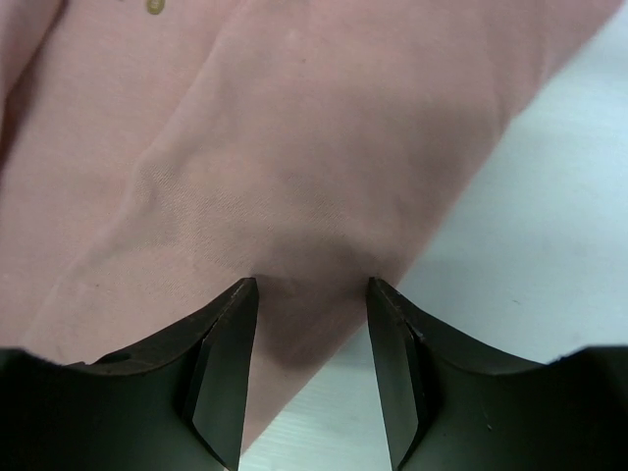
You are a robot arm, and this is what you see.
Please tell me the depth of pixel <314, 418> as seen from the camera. 6.5 in
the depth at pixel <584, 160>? 5.2 in
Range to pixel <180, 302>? 6.3 in
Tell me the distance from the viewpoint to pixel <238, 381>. 4.6 in
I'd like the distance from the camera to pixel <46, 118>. 6.0 in
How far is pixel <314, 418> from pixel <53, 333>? 4.8 in
